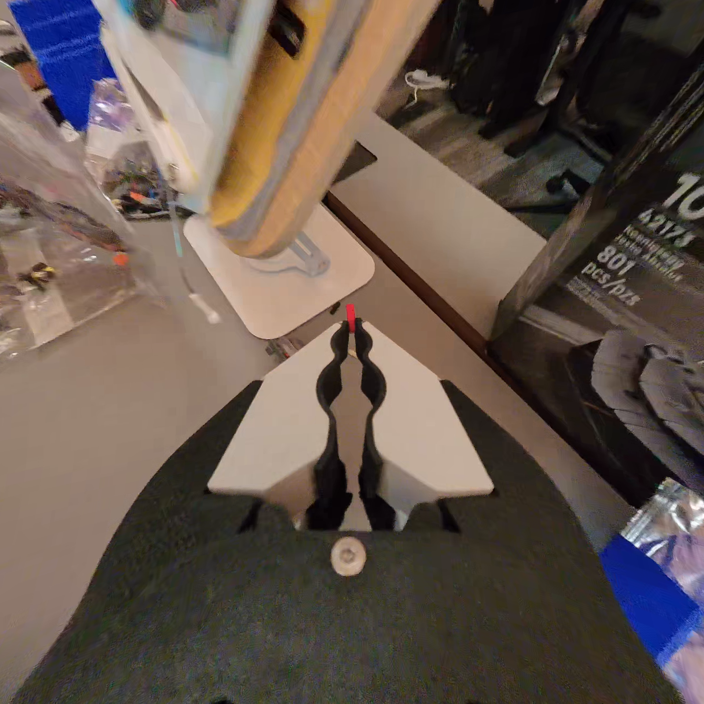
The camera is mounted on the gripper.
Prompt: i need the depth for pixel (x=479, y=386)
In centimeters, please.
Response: 30

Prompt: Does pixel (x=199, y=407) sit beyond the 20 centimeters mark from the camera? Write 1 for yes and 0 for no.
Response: 1

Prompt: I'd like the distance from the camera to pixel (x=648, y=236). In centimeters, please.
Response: 14

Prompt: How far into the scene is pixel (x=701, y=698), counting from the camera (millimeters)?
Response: 154

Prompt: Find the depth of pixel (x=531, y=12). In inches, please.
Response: 50

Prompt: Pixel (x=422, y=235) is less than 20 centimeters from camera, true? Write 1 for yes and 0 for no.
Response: 0

